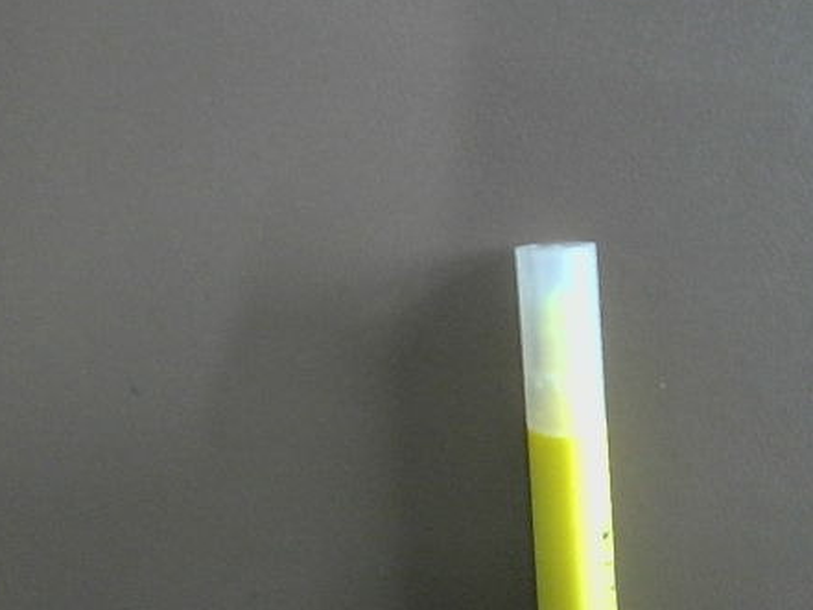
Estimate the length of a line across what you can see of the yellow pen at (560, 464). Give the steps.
Real size ≈ 1.5 cm
Opposite edges: (530, 466), (608, 461)
Size in the image = √((608 - 530)² + (466 - 461)²) = 78 px
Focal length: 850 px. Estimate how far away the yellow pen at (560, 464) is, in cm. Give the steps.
Depth = focal length · real size / size in the image = 850 · 1.5 / 78 = 16.3 cm
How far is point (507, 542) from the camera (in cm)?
17.4
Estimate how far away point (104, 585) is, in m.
0.174
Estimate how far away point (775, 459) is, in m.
0.173
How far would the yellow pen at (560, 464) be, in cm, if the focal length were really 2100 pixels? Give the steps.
Depth = focal length · real size / size in the image = 2100 · 1.5 / 78 = 40.4 cm
